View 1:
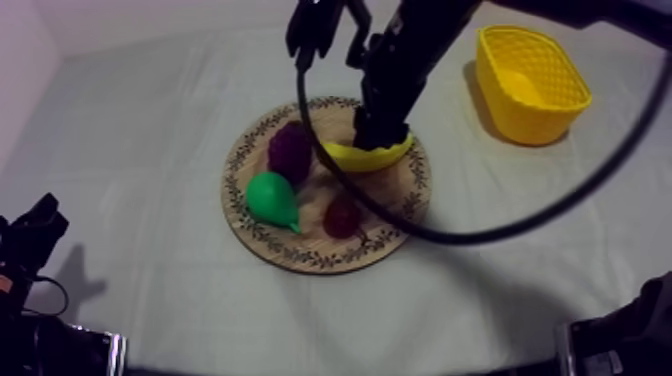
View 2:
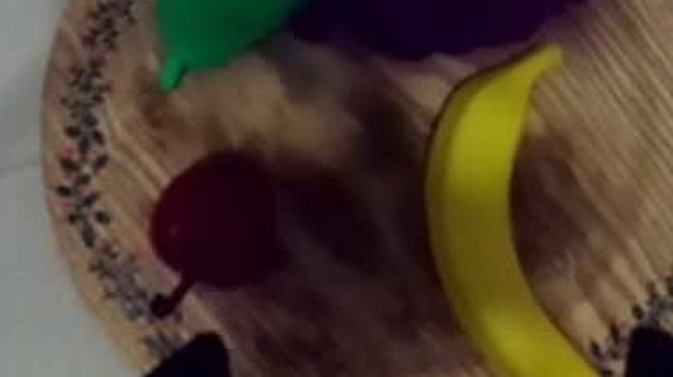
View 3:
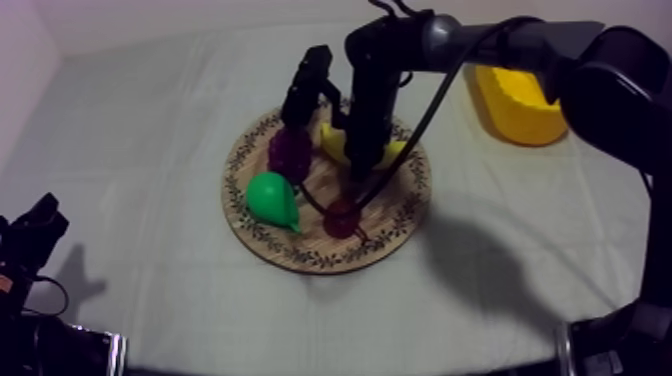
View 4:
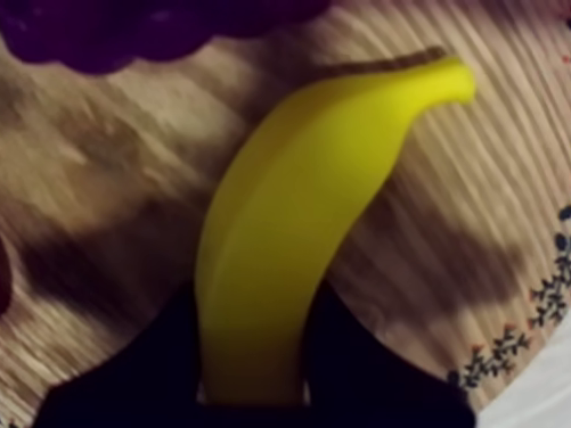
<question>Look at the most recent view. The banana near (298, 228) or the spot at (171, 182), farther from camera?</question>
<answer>The spot at (171, 182) is the farther one.</answer>
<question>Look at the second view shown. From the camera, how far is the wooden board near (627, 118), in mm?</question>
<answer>It's about 273 millimeters away.</answer>
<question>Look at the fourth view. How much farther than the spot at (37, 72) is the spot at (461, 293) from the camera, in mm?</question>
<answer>Around 29 millimeters deeper.</answer>
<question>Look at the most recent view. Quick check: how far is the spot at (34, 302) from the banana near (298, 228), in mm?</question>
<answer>Around 97 millimeters.</answer>
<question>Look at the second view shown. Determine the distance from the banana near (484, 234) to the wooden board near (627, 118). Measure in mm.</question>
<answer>~89 millimeters</answer>
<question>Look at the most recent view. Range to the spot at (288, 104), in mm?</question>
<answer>The depth is 100 millimeters.</answer>
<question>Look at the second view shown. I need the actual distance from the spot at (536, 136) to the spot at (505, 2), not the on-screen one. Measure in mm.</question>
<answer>Around 65 millimeters.</answer>
